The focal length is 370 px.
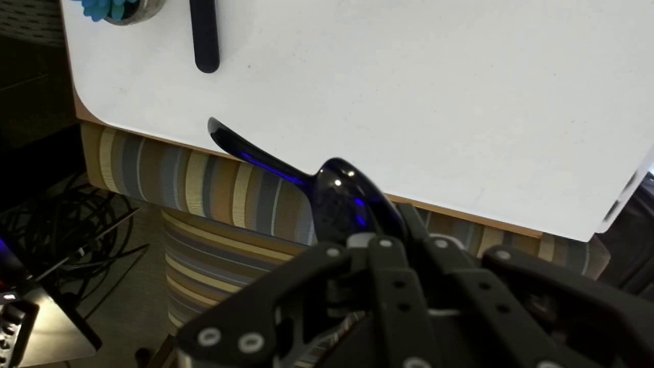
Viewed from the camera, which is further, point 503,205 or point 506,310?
point 503,205

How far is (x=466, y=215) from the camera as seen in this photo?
43.4 centimetres

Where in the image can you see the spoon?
(337, 199)

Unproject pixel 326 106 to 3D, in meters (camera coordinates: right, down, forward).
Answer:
(0.000, -0.082, 0.388)

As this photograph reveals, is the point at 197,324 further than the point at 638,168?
No

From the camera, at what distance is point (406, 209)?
0.158m

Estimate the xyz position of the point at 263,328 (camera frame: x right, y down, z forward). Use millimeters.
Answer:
(-15, 33, 88)

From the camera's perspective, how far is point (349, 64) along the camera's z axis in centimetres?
36.4

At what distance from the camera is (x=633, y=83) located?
1.087 ft

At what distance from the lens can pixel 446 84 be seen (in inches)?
14.09

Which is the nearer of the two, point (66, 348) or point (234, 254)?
point (66, 348)

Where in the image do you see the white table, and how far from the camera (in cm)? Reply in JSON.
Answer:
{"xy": [460, 102], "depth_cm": 36.4}

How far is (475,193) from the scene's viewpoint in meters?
0.404

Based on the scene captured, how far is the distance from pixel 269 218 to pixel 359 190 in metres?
0.373

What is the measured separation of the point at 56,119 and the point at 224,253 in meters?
0.928

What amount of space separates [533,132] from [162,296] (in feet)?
5.246

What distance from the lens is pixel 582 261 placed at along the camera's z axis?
465 mm

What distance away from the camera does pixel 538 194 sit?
0.393 metres

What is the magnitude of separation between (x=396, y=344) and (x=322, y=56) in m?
0.332
